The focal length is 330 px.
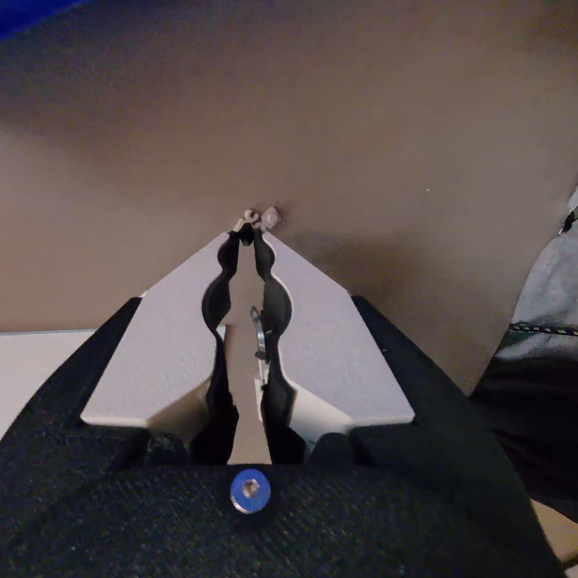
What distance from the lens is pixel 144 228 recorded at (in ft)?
0.46

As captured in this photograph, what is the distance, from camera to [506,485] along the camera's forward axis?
0.06 metres

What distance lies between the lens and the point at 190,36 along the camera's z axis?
0.12 m

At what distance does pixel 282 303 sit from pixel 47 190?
104 millimetres

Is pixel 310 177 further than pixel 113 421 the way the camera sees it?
Yes

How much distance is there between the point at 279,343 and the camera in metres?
0.08

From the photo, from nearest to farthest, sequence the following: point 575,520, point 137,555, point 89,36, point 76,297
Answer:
point 137,555, point 89,36, point 76,297, point 575,520

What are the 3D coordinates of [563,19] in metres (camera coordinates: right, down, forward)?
(0.165, -0.166, 0.212)

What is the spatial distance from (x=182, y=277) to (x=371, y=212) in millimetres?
132

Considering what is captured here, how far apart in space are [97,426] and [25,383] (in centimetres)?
11.3

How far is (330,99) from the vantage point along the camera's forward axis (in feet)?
0.52

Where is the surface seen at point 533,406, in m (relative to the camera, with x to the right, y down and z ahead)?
(0.176, 0.084, 0.273)

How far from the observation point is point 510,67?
206 millimetres

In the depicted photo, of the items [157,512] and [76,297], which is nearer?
[157,512]

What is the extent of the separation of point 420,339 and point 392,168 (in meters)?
0.13

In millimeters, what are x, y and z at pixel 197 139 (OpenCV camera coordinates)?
(-41, -67, 136)

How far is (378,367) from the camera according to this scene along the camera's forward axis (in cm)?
7.9

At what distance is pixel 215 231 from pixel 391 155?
0.358 ft

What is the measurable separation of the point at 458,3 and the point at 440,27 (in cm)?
1.5

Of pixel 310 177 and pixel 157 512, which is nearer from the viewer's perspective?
pixel 157 512

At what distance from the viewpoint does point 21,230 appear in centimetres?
11.6

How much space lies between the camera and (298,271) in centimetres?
10.7

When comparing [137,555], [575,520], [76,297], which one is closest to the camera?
[137,555]
